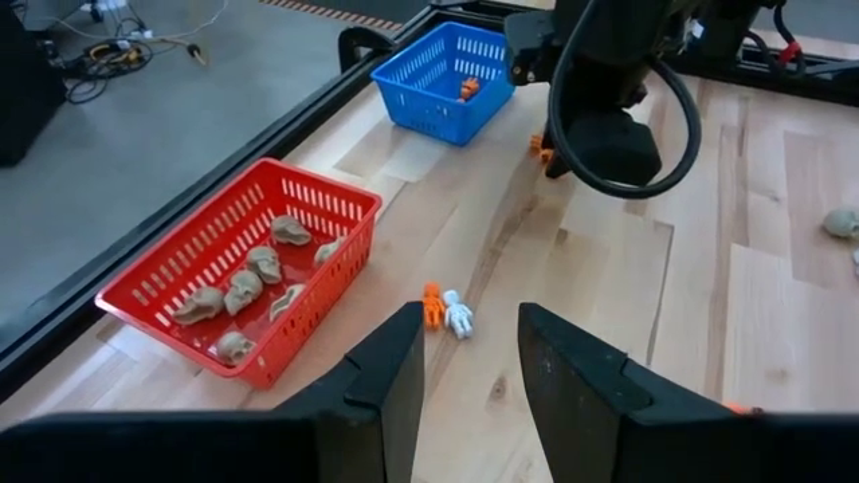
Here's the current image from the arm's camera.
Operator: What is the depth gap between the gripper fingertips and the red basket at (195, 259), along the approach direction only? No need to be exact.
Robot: approx. 0.19 m
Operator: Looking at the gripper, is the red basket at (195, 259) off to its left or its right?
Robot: left
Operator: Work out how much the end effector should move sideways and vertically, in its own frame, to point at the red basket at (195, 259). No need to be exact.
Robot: left 0.18 m, down 0.06 m
